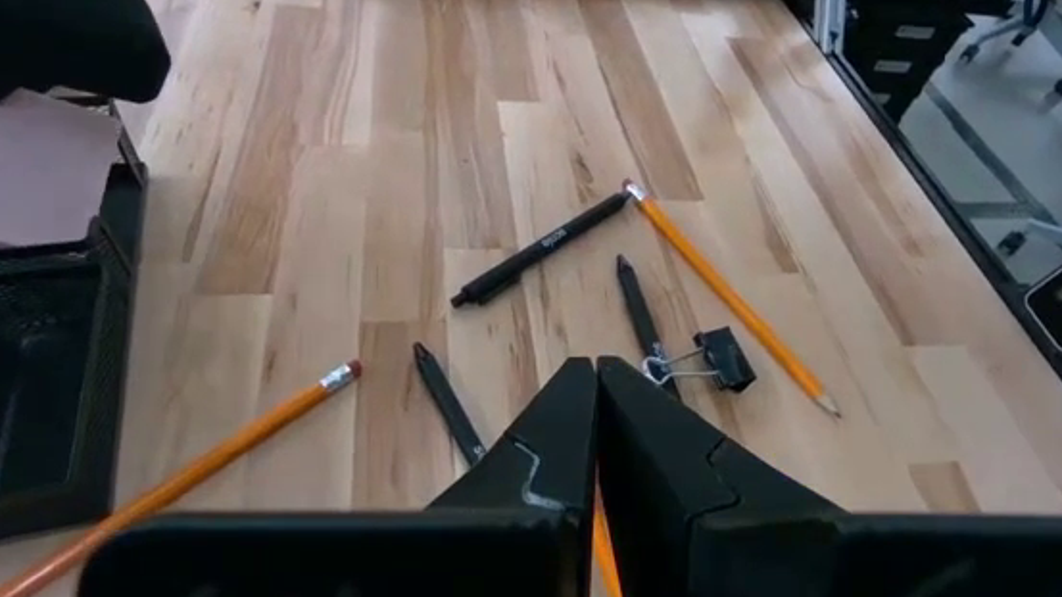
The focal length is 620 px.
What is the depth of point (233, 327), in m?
0.30
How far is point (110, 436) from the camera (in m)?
0.26
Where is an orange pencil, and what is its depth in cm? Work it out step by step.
Pixel: (650, 208)
Endpoints: (626, 181), (837, 415)
Size in the image = √((837 - 626)² + (415 - 181)²) = 315 px
Real size ≈ 18.8 cm
Distance from the camera = focal length · real size / size in the image = 620 · 18.8 / 315 = 37.0 cm
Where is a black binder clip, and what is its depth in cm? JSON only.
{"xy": [730, 373], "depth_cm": 31.8}
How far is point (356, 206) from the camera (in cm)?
36.6
